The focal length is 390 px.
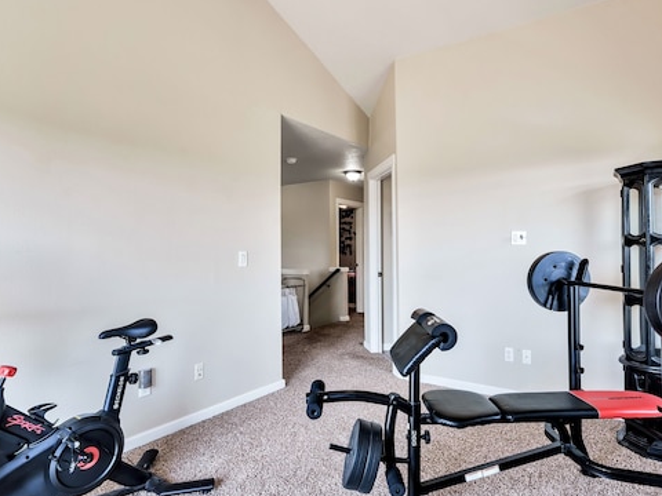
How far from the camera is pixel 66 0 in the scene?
2143 mm

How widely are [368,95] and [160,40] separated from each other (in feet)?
7.00

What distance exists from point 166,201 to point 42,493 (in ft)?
5.16

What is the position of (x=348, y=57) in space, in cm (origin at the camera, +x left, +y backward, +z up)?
(-17, -362, 177)

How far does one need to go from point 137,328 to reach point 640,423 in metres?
2.79

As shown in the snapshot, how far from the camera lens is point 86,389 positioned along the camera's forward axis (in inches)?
86.2

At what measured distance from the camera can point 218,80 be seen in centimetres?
285

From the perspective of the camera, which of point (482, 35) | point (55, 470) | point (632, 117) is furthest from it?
point (482, 35)

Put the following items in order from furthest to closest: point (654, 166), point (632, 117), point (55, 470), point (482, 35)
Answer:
point (482, 35)
point (632, 117)
point (654, 166)
point (55, 470)

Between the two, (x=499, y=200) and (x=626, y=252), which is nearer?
(x=626, y=252)

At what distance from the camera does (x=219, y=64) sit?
2863 millimetres

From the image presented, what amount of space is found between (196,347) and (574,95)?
10.4 ft

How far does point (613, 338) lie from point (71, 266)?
3357mm

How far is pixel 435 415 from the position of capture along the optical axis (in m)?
1.54

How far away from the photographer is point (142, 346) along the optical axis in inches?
76.9

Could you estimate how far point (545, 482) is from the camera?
186cm

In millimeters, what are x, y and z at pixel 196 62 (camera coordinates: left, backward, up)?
(903, -2722, 1259)

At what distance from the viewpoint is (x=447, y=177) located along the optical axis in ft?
10.6

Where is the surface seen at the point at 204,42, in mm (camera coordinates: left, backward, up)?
(865, -2774, 1429)

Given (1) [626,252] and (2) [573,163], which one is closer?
(1) [626,252]

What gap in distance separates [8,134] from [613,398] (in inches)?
119

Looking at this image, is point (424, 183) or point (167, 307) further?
point (424, 183)

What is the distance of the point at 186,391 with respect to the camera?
8.69ft
